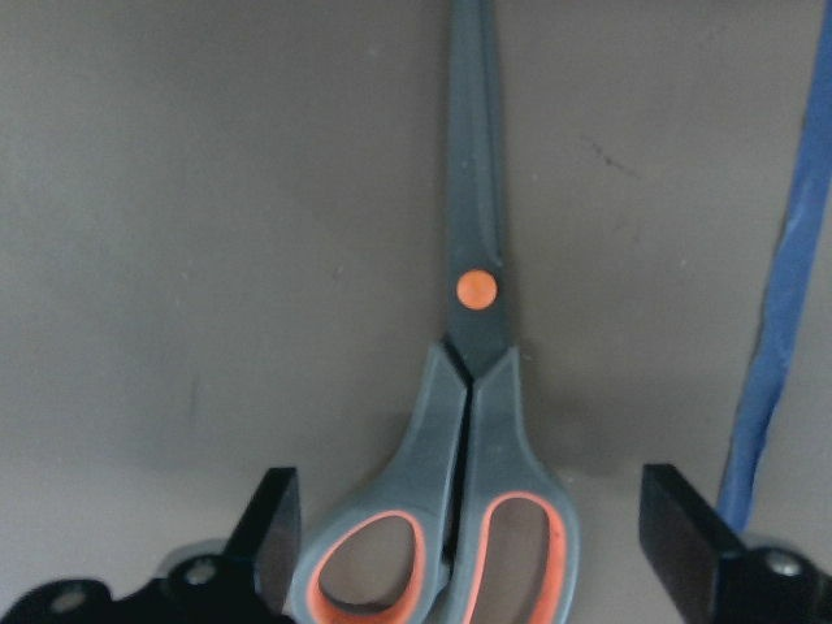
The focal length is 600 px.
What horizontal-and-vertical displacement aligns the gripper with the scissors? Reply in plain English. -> 0.0 centimetres right and 2.8 centimetres up to line up with the scissors.
